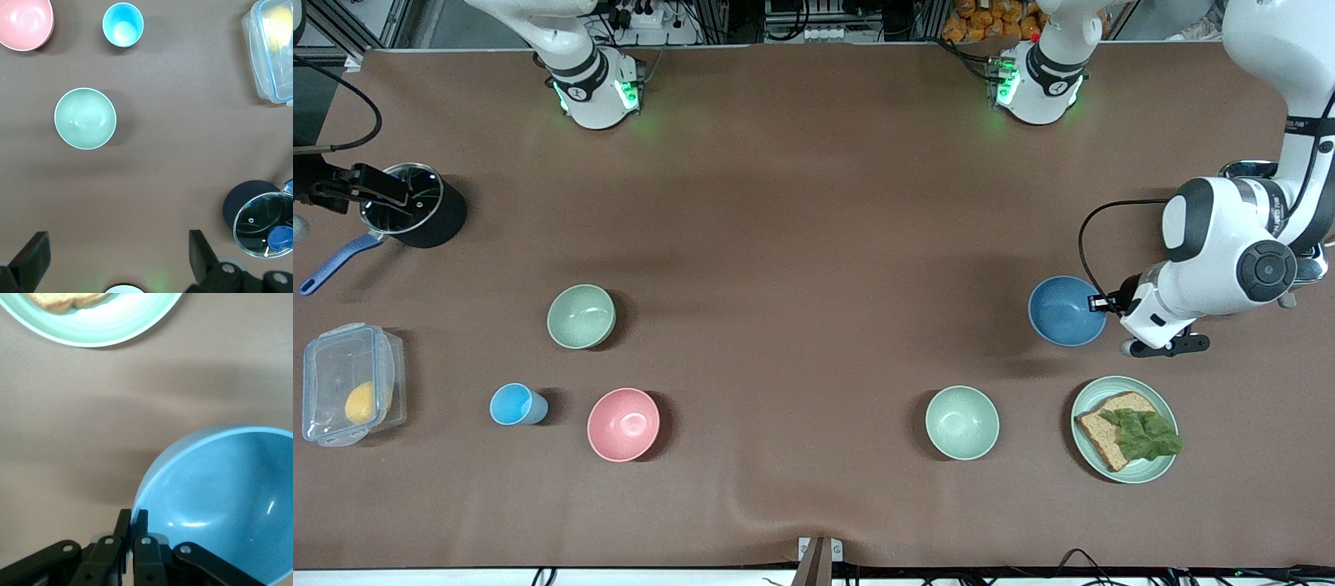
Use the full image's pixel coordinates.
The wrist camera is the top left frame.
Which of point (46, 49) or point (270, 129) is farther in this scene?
point (270, 129)

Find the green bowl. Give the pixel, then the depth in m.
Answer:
[86,118], 0.541 m

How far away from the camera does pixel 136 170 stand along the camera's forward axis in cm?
59.4

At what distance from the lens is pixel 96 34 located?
20.27 inches

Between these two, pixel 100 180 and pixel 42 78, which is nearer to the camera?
pixel 42 78

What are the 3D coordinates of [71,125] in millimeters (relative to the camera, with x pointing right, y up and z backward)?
(-171, 48, -534)

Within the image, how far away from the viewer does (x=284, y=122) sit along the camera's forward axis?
57.5cm

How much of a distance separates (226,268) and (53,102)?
0.53 m

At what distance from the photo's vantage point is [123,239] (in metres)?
0.64

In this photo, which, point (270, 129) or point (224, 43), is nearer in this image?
point (224, 43)

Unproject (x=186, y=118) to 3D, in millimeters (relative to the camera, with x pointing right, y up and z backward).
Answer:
(94, 67, -566)

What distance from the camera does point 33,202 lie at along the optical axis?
0.61 metres

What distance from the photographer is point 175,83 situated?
21.49 inches

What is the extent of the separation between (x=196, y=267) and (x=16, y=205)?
24.06 inches

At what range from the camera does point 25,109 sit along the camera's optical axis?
1.802ft

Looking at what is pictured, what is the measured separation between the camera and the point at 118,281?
2.215ft

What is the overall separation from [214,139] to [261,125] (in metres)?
0.12

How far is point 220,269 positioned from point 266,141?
548 mm
